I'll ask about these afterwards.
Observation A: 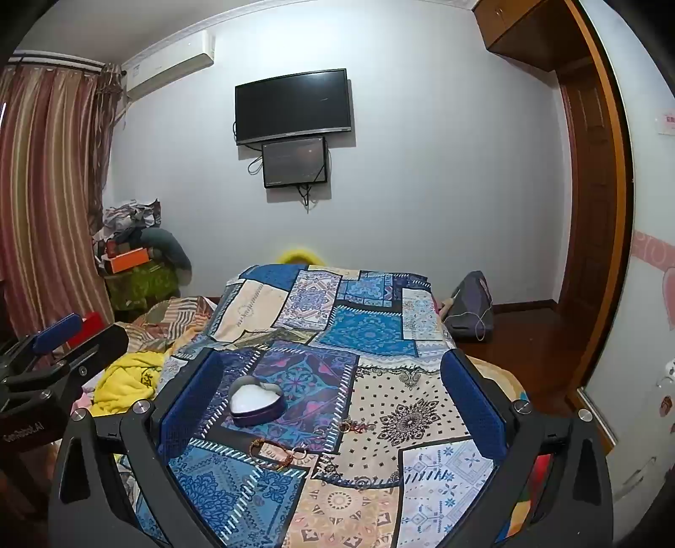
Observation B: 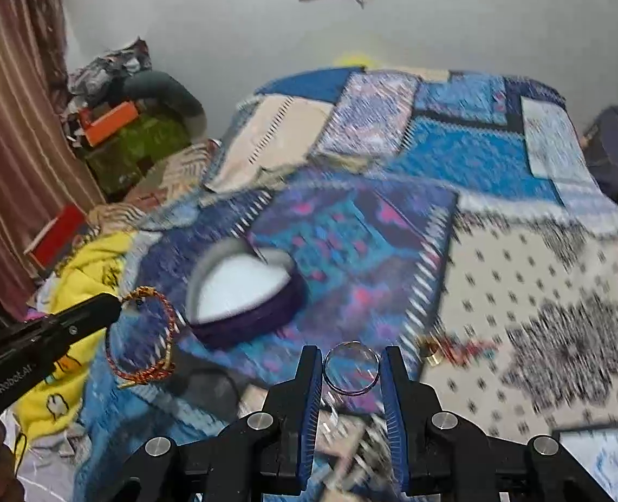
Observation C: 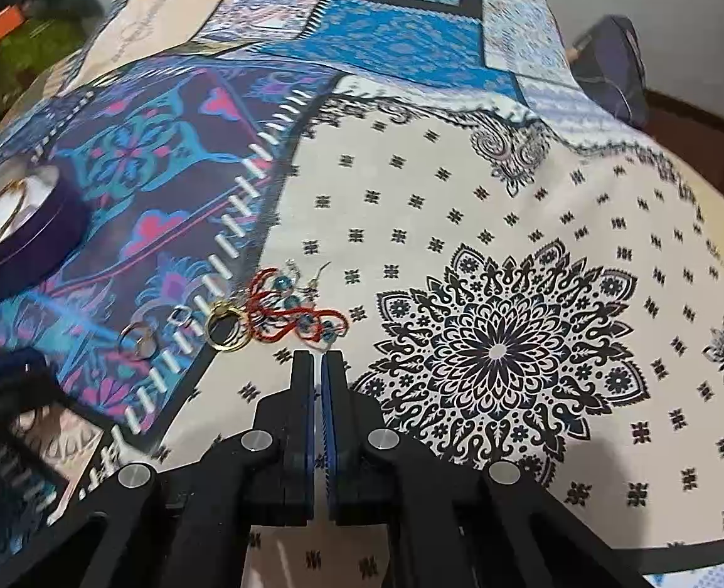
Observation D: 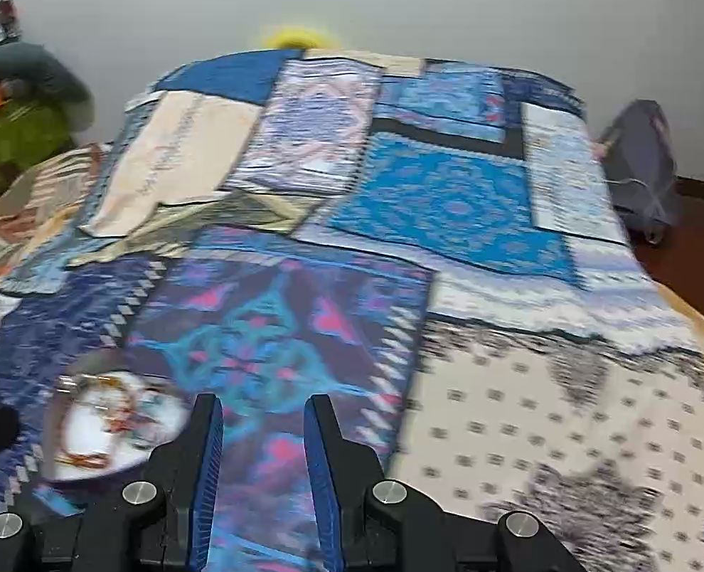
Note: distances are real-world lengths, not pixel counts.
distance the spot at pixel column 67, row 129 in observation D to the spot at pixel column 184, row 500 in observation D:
2.0 meters
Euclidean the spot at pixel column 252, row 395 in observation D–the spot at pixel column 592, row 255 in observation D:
0.4 meters
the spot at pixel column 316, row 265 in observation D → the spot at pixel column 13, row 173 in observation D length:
1.2 meters
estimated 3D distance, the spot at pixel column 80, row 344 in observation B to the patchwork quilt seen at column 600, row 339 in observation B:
0.6 meters
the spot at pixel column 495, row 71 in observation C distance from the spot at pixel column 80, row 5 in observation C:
1.7 meters
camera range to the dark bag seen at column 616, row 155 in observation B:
0.9 meters
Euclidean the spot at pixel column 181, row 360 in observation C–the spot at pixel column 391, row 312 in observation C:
0.1 meters
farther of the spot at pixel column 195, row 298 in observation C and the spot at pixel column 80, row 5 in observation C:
the spot at pixel column 80, row 5 in observation C
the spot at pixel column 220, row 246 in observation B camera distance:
0.3 meters
